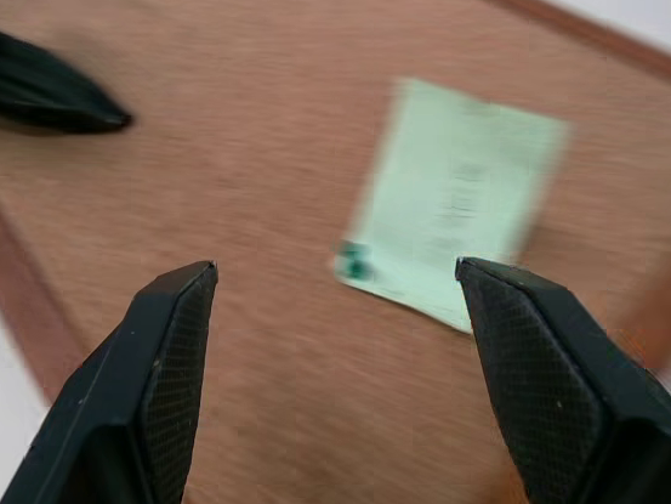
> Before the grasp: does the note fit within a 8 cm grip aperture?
yes
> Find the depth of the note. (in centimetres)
16.5 cm
